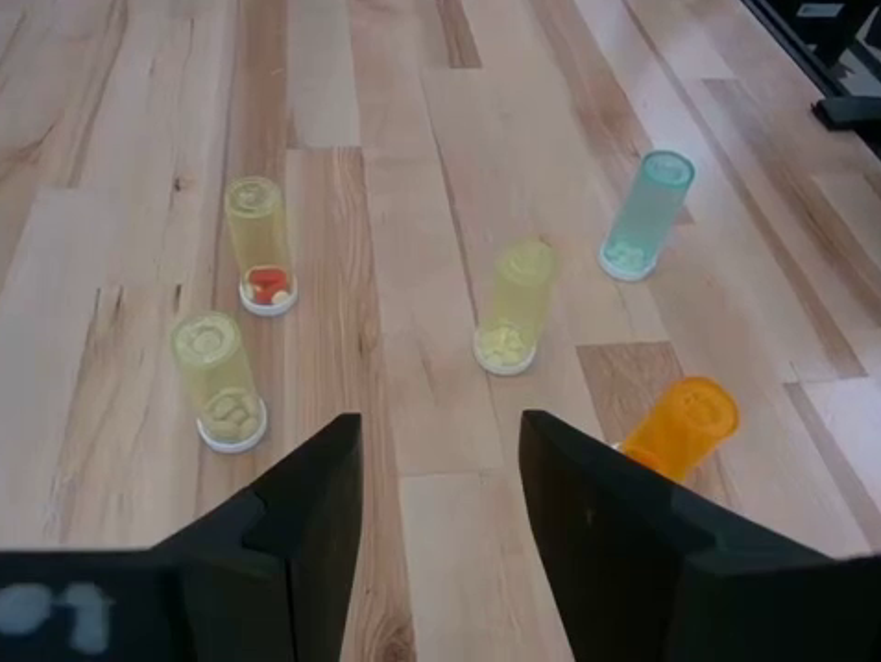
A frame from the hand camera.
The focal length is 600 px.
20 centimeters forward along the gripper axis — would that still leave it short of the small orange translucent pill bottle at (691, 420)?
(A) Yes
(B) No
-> (B) No
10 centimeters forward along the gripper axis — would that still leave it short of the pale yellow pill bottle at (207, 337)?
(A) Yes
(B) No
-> (B) No
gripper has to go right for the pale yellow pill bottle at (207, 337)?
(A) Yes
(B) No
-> (B) No
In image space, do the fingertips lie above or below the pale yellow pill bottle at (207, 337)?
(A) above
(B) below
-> (B) below
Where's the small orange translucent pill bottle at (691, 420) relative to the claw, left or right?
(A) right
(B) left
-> (A) right
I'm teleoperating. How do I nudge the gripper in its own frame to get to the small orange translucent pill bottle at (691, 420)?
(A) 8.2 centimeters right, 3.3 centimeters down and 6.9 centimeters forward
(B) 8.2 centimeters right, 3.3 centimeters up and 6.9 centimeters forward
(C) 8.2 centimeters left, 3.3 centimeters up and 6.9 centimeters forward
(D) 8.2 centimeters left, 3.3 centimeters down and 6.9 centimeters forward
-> (A) 8.2 centimeters right, 3.3 centimeters down and 6.9 centimeters forward
